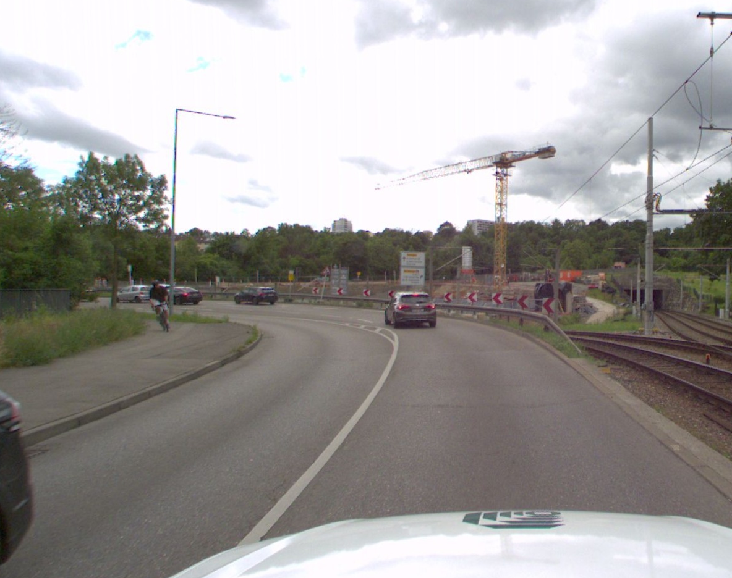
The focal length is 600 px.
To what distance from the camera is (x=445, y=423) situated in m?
7.49

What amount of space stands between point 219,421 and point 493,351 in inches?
368

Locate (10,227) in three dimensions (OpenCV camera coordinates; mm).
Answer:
(-13156, -2365, 27015)

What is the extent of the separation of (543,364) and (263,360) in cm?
712

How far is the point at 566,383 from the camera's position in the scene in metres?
10.1

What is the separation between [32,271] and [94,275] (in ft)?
8.81

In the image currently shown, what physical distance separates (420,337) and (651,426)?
1502 centimetres

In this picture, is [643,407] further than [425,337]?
No

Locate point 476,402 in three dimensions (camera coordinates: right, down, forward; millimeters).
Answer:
(1673, 1638, 8635)

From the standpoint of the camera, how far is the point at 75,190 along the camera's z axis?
37018 millimetres

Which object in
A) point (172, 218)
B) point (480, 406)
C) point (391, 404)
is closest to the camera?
point (480, 406)

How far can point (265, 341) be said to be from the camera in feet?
72.7

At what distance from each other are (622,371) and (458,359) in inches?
152

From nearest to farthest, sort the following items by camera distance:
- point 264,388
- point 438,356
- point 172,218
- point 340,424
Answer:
point 340,424
point 264,388
point 438,356
point 172,218

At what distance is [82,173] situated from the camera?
39.2 m

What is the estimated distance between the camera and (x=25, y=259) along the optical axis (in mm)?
25092

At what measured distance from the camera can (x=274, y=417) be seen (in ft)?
27.8

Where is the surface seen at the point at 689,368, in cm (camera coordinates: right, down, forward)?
(803, 198, 1353)

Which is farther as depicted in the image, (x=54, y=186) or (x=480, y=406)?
(x=54, y=186)

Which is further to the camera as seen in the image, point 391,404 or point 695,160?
point 695,160

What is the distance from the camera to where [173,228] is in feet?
115

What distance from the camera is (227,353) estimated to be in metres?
16.7

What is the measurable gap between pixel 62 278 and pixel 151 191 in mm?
17151
